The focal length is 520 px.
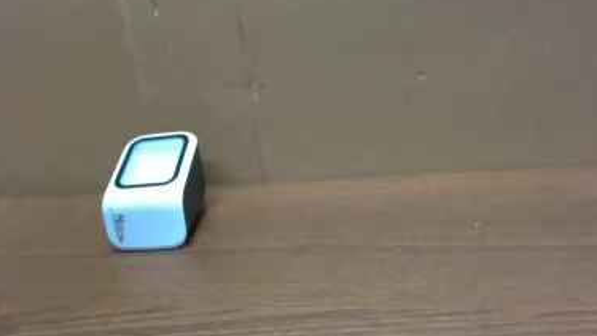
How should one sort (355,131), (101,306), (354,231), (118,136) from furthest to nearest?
(118,136) > (355,131) > (354,231) > (101,306)

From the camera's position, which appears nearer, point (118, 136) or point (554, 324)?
point (554, 324)

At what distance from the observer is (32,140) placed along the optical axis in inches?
28.05

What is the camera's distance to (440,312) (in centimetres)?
38.6

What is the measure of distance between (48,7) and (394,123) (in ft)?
1.46

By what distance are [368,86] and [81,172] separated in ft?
1.37

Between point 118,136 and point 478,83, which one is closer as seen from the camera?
point 478,83

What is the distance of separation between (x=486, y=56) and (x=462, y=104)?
55 mm

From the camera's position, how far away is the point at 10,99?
2.275ft

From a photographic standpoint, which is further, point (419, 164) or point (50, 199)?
point (50, 199)

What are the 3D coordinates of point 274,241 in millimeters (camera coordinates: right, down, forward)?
(-25, 74, 517)

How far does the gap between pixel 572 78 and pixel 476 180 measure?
0.461 ft

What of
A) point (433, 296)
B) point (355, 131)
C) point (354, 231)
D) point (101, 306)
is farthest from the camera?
point (355, 131)

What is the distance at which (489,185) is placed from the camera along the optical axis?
1.870 feet

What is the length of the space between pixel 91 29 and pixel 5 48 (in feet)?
0.44

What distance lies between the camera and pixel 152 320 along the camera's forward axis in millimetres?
418

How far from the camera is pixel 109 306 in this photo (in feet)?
1.46

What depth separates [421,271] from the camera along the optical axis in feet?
1.44

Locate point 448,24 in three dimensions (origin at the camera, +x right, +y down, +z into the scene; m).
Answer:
(0.156, -0.149, 0.558)

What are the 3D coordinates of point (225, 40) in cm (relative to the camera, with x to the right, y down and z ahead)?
(-8.6, -14.8, 60.7)

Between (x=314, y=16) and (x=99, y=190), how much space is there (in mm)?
387

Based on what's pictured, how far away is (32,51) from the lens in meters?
0.66

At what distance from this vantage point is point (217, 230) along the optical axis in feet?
1.82
